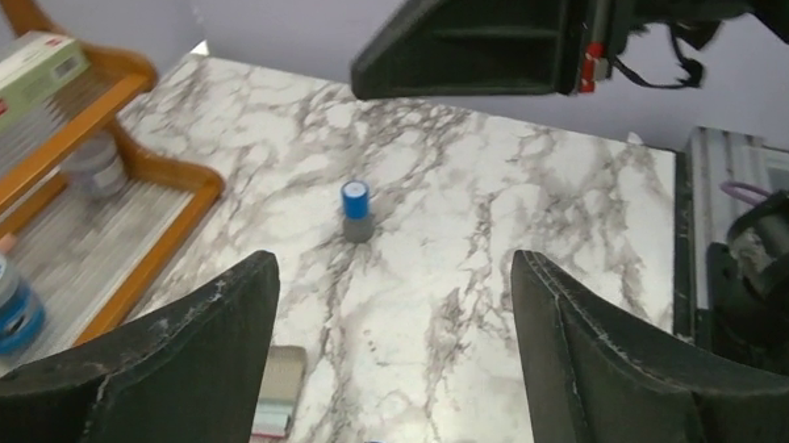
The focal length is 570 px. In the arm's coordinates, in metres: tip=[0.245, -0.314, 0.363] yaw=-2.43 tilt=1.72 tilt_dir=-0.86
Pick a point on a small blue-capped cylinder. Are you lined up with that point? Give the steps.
Small blue-capped cylinder: at (355, 191)
Where the gripper would land if lowered straight down: below the image
Error right in the image ≈ -0.057 m
Error up in the image ≈ 0.332 m
Image right, in the arm's axes = (cos(yaw), sin(yaw)) = (cos(-2.43), sin(-2.43)) = (-0.757, -0.653)
Image up, in the arm's axes = (-sin(yaw), cos(yaw)) = (0.653, -0.757)
Move = error right × image right + error up × image up = -0.057 × (-0.757, -0.653) + 0.332 × (0.653, -0.757) = (0.260, -0.214) m
Target = tip + move = (0.245, -0.314) + (0.260, -0.214) = (0.505, -0.528) m
Distance to move = √(0.260² + (-0.214)²) = 0.337 m
Lined up (within 0.02 m)? 0.337 ≥ 0.02, so no
